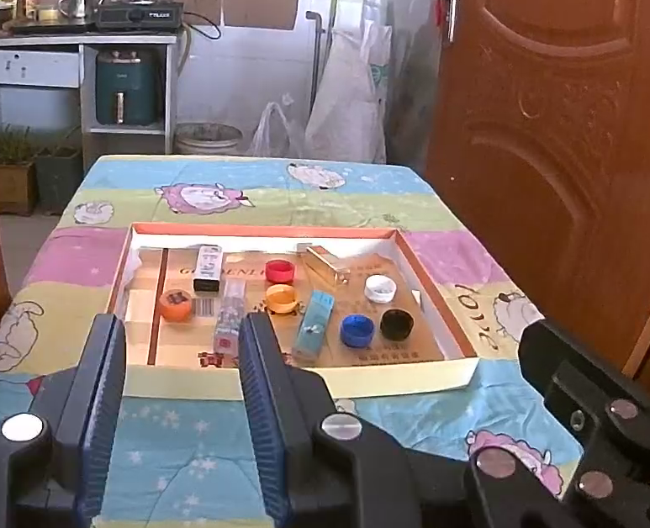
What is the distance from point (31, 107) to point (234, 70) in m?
0.91

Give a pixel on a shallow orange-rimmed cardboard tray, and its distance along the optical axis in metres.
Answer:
(440,302), 0.485 metres

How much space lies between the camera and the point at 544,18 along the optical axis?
82.3 centimetres

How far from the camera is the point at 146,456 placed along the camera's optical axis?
0.32 meters

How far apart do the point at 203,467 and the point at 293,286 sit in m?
0.23

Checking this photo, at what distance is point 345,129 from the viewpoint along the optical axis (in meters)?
1.67

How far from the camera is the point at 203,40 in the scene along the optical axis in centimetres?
204.1

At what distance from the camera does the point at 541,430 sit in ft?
1.27

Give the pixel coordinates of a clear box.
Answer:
[231, 327]

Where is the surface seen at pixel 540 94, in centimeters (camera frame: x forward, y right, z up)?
(87.9, 42.1, 29.3)

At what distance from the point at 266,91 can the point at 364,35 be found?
2.574 feet

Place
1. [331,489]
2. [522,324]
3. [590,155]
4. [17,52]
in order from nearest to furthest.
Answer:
1. [331,489]
2. [522,324]
3. [590,155]
4. [17,52]

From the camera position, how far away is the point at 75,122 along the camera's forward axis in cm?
190.6

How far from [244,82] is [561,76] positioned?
5.401ft

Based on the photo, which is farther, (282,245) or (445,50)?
(445,50)

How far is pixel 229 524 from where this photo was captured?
11.22 inches

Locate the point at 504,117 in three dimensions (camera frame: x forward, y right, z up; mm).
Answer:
(1003, 387, 284)

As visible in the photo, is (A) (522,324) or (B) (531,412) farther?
(A) (522,324)

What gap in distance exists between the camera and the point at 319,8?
7.034 ft
